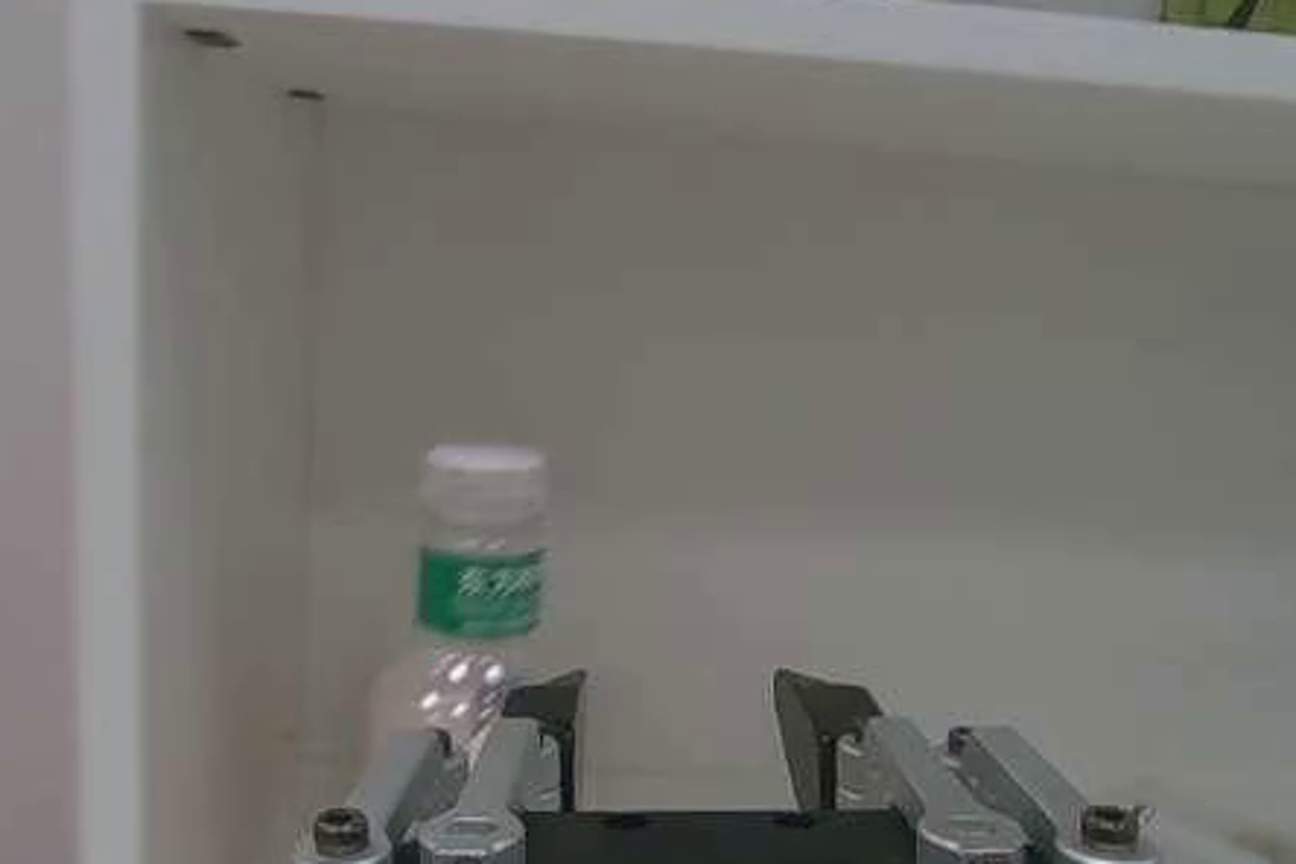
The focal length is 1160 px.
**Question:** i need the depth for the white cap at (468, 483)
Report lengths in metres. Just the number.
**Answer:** 0.346

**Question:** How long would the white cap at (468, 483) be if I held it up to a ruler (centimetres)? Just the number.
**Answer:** 3.7

